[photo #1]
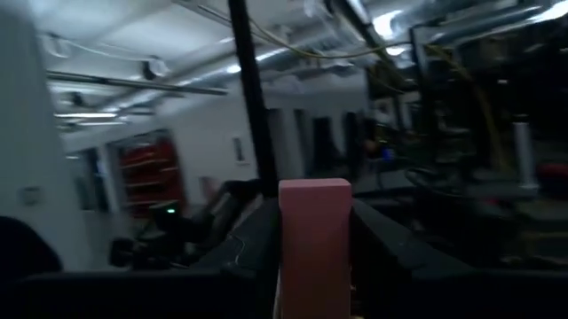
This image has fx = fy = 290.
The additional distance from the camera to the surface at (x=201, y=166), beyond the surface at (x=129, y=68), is 2.3 feet.
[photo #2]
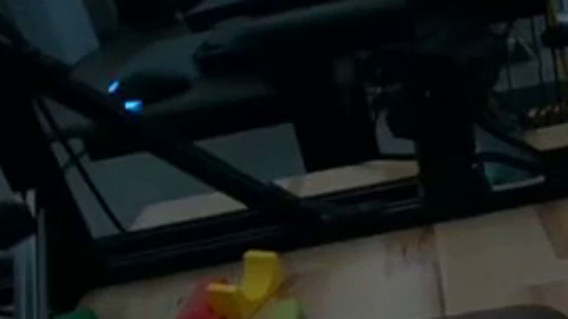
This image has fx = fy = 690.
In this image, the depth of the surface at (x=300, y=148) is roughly 3.4 feet.
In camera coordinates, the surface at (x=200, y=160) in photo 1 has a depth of 17.2 feet.
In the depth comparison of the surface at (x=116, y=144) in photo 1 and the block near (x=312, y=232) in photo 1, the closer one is the block near (x=312, y=232) in photo 1.
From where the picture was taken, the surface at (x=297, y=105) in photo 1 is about 18.2 feet away.
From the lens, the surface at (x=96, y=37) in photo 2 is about 18.9 feet away.
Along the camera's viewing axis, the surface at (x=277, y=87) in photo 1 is 18.3 feet out.
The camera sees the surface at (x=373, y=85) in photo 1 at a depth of 16.5 feet.
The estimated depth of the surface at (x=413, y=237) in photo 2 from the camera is 2.0 feet.
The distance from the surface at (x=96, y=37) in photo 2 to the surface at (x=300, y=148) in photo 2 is 16.5 feet.
